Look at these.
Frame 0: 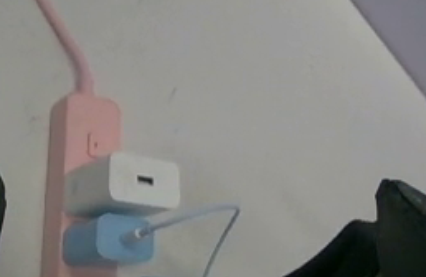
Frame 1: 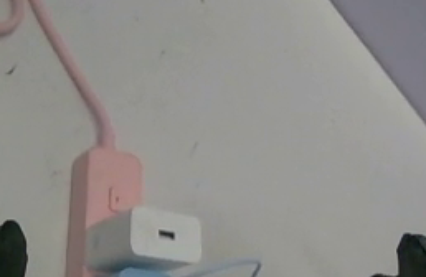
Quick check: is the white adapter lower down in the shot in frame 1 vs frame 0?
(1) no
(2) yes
(2)
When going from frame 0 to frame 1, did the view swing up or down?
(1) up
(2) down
(1)
